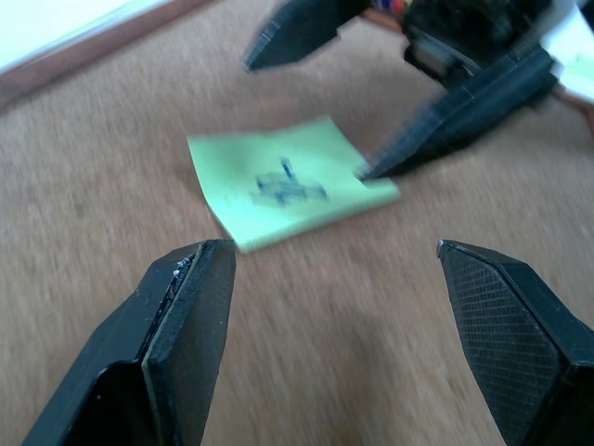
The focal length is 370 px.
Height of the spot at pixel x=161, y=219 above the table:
0.0 cm.
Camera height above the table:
11.0 cm.
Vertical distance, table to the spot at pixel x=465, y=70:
5.3 cm.
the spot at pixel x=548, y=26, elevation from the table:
7.3 cm.
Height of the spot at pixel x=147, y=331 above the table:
4.9 cm.
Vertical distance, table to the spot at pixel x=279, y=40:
3.7 cm.
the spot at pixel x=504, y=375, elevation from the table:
4.4 cm.
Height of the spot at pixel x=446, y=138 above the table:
4.7 cm.
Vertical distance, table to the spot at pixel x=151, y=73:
0.0 cm.
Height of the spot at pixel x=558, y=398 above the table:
5.6 cm.
